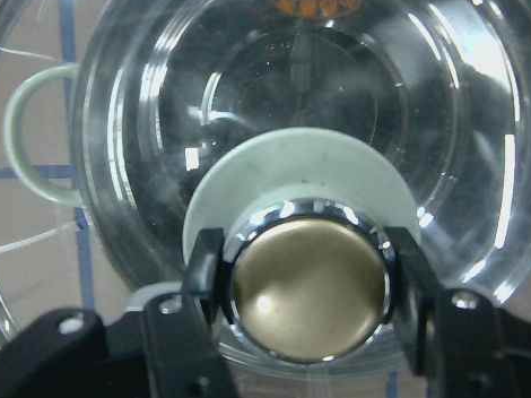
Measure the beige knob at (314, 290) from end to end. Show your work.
True size ≈ 3.7 cm
Endpoints: (234, 290), (384, 290)
Size in the image = 384 − 234 = 150 px
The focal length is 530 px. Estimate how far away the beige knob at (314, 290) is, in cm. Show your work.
Distance = focal length × true size ÷ size in the image = 530 × 3.7 ÷ 150 = 13.1 cm
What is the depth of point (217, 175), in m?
0.155
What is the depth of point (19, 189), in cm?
37.5
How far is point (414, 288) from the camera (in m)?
0.124
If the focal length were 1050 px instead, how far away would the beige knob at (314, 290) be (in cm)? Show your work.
Distance = focal length × true size ÷ size in the image = 1050 × 3.7 ÷ 150 = 25.9 cm
